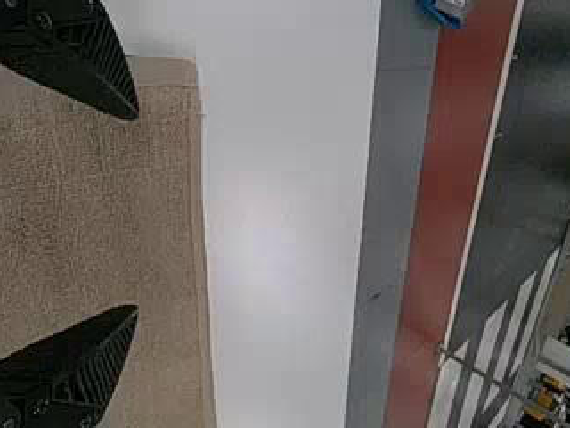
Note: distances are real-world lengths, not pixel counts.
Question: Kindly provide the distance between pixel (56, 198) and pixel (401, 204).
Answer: Approx. 2.03 metres.

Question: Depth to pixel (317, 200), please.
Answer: Approx. 0.40 metres.

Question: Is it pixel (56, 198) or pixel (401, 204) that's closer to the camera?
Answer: Pixel (56, 198).

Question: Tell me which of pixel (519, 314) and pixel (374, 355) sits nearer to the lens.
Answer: Pixel (374, 355).

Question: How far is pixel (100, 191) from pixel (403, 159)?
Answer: Approx. 1.89 metres.

